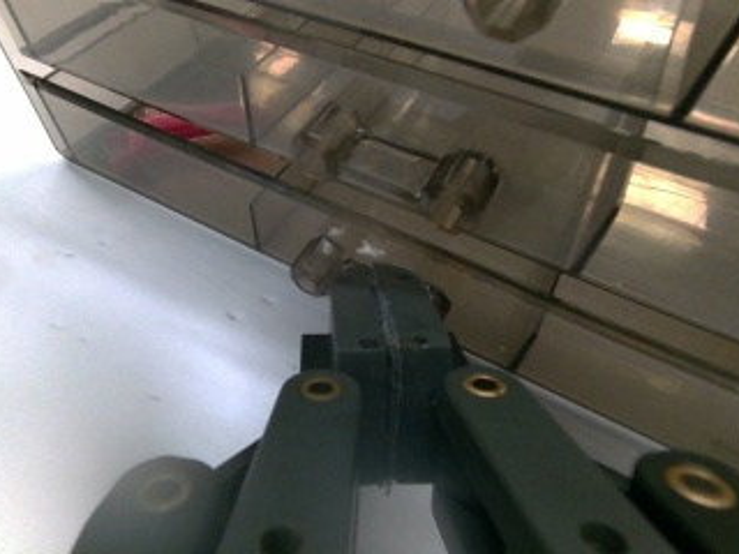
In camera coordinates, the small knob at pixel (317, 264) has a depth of 0.10 meters.
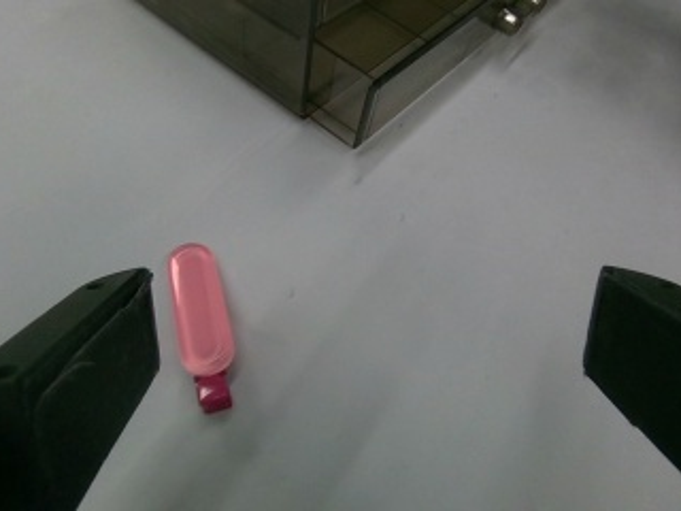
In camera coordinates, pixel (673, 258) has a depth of 0.18 meters.
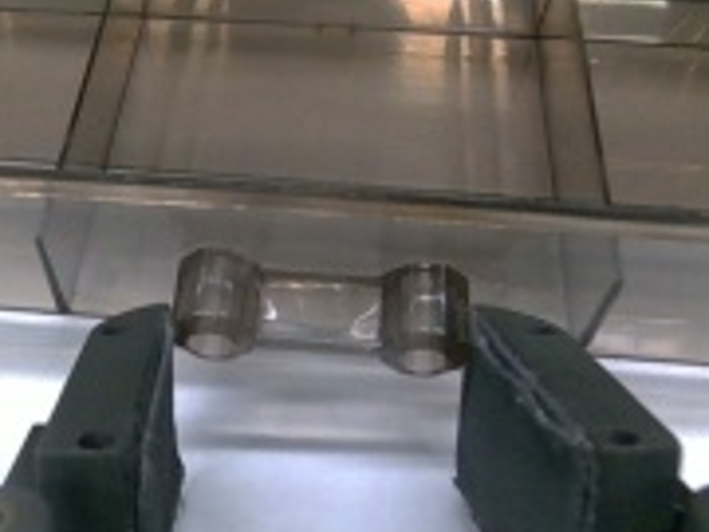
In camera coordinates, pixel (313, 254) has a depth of 0.09 meters.
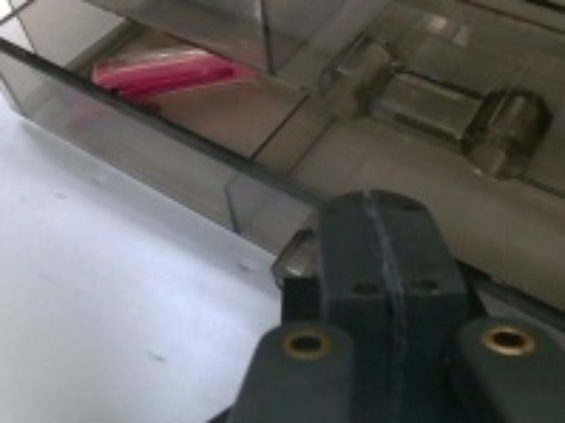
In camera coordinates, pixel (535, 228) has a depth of 0.13 meters.
